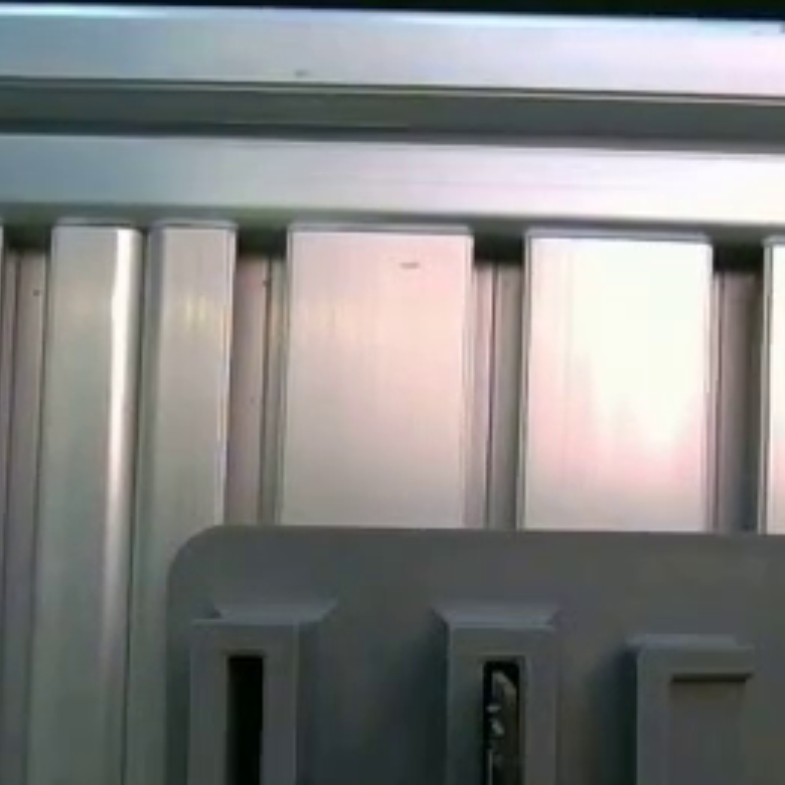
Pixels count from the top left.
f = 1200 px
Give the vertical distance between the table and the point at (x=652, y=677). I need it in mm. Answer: 16
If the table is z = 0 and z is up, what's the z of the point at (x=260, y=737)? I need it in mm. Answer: 19
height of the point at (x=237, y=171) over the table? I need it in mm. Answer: 0
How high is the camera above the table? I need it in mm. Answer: 196
